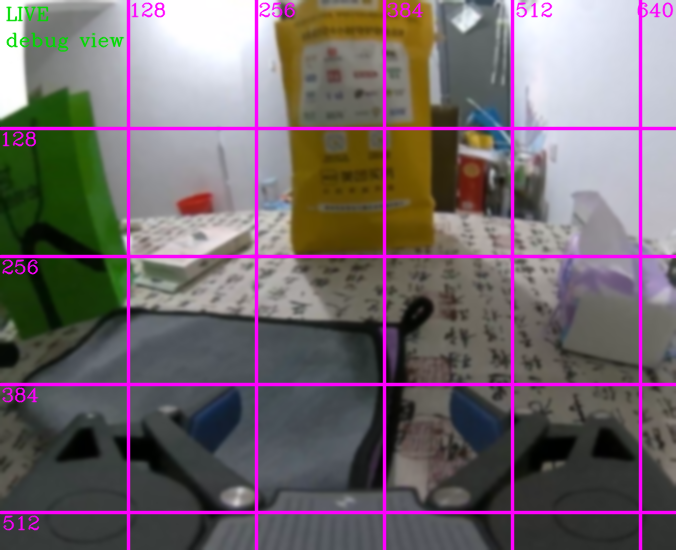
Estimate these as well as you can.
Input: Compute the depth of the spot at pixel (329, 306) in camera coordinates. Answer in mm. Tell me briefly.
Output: Maybe 347 mm.
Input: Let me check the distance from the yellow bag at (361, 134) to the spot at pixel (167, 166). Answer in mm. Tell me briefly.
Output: Roughly 3028 mm.
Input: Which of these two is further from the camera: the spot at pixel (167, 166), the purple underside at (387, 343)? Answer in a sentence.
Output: It would be the spot at pixel (167, 166).
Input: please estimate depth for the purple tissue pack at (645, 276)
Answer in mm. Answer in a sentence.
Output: The purple tissue pack at (645, 276) sits about 215 mm away.
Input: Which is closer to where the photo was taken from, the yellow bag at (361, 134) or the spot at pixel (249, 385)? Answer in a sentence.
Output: It looks like the spot at pixel (249, 385) is nearer.
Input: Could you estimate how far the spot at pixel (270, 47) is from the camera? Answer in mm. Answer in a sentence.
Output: It's 2779 mm away.
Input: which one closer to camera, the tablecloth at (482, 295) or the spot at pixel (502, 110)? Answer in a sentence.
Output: The nearer one is the tablecloth at (482, 295).
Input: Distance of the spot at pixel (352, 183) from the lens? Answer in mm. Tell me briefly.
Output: Depth: 395 mm.
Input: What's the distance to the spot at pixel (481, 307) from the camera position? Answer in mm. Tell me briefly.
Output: 322 mm or so.
